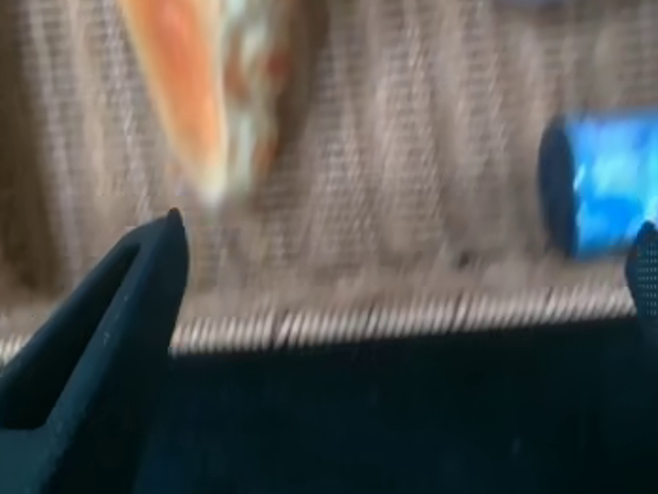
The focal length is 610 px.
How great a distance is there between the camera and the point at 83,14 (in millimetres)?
248

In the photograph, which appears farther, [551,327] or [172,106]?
[551,327]

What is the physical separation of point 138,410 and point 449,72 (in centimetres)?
17.9

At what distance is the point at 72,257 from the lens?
0.259 metres

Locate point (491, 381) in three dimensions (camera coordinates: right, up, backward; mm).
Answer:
(67, -56, -249)

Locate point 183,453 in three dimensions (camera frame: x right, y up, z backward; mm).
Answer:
(-63, -91, -269)

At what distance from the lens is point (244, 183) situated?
0.707 feet

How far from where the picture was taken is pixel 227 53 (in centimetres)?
18.7

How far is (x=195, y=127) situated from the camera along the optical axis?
20.9 cm

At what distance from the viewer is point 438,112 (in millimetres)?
237

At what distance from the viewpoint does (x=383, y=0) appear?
23.4cm

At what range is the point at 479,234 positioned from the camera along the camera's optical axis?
9.38 inches

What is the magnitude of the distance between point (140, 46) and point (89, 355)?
0.152 m

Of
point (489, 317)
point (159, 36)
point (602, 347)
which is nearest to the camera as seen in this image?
point (489, 317)

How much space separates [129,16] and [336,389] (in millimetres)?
162

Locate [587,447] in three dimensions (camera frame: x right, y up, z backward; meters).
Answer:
(0.108, -0.084, -0.246)

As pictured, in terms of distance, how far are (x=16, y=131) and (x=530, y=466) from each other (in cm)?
25.3

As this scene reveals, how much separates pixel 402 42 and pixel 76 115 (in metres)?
0.133

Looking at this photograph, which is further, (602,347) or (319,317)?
(602,347)

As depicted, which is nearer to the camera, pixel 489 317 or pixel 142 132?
pixel 489 317

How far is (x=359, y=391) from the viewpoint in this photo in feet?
0.842

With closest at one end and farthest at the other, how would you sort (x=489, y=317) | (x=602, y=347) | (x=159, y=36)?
1. (x=489, y=317)
2. (x=159, y=36)
3. (x=602, y=347)

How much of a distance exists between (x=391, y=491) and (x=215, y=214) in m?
0.139
